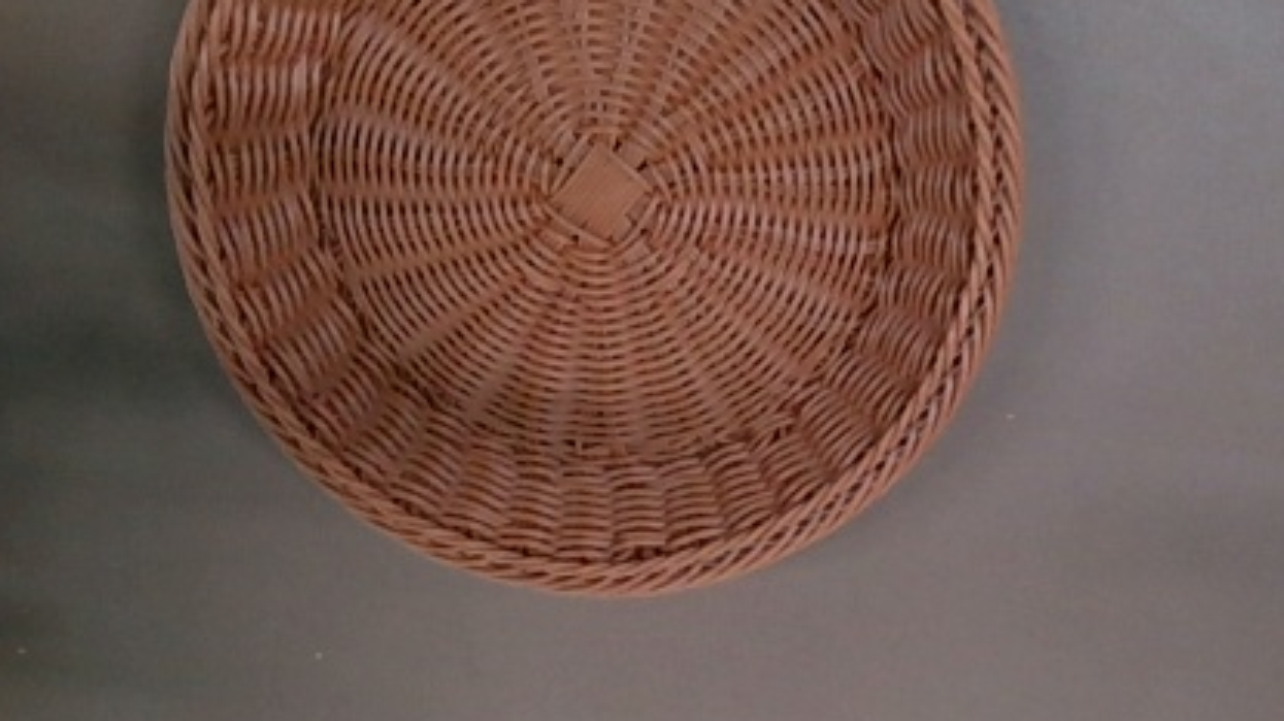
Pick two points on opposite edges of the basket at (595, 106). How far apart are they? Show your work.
Real span ~ 29.0 cm
Edge pixels: (168, 159), (1019, 159)
Apparent span = 1019 - 168 = 851 px
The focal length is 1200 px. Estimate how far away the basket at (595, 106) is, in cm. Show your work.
Distance = focal length * real span / apparent span = 1200 * 29.0 / 851 = 40.9 cm
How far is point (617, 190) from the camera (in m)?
0.453
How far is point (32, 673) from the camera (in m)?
0.545
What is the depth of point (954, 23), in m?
0.386
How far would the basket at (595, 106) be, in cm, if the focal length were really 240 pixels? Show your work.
Distance = focal length * real span / apparent span = 240 * 29.0 / 851 = 8.2 cm
